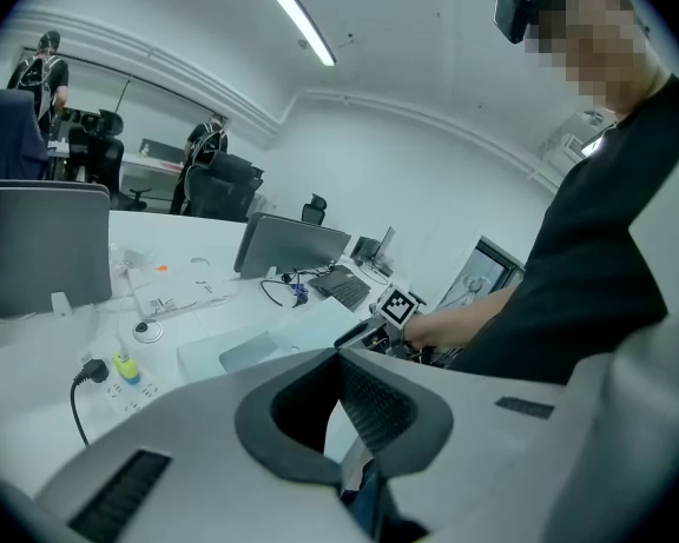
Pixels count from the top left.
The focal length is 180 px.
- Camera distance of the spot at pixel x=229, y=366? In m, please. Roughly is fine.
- roughly 0.3 m
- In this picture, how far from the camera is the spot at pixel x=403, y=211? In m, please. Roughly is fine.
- roughly 2.3 m
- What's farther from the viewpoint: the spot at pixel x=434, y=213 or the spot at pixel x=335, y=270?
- the spot at pixel x=434, y=213
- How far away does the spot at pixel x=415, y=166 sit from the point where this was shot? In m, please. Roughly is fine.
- roughly 2.2 m
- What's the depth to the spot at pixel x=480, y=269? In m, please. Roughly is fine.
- roughly 2.3 m
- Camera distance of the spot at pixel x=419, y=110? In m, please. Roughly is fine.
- roughly 1.8 m
